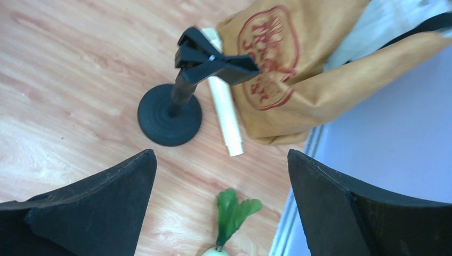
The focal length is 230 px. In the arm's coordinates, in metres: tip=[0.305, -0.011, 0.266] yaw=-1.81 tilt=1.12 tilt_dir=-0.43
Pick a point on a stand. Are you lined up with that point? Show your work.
Stand: at (170, 112)
Spot straight below the gripper: (169, 167)
Error right in the image: about -0.005 m
Error up in the image: about 0.087 m
Image right, in the arm's axes = (cos(yaw), sin(yaw)) = (cos(-1.81), sin(-1.81)) = (-0.237, -0.972)
Image up, in the arm's axes = (-sin(yaw), cos(yaw)) = (0.972, -0.237)
Move = error right * image right + error up * image up = -0.005 * (-0.237, -0.972) + 0.087 * (0.972, -0.237) = (0.086, -0.016) m
Goal = tip + move = (0.305, -0.011) + (0.086, -0.016) = (0.391, -0.027) m
Length of the move = sqrt(0.086^2 + (-0.016)^2) = 0.087 m
Lined up (within 0.02 m)? 0.087 >= 0.02, so no
